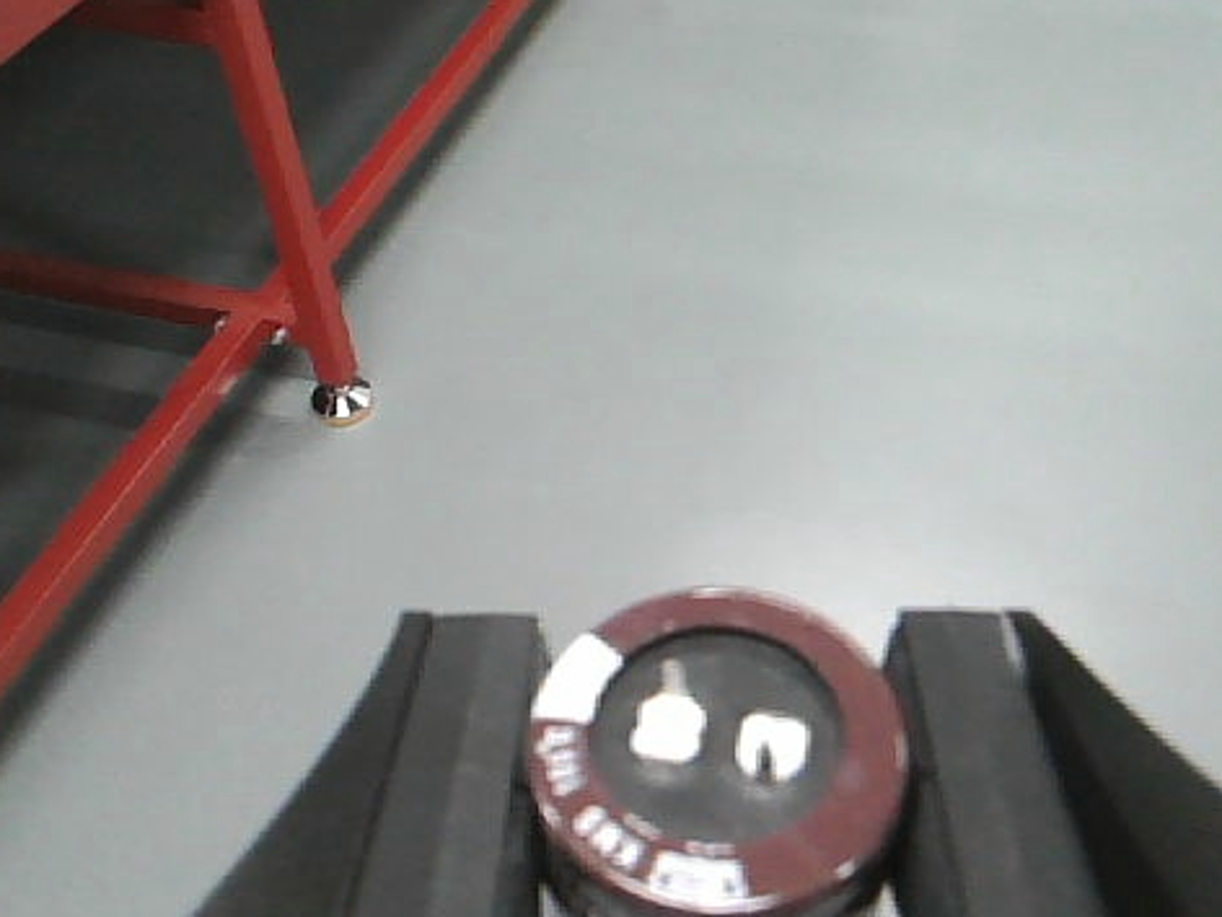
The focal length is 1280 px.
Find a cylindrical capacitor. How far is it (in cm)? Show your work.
Pixel: (718, 742)
Opposite edges: (539, 804), (902, 804)
Size in the image = 902 − 539 = 363 px
Real size ≈ 3.0 cm
Depth = focal length × real size / size in the image = 1280 × 3.0 / 363 = 10.6 cm
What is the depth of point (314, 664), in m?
1.368
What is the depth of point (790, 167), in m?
2.014
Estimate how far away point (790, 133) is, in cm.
208.3
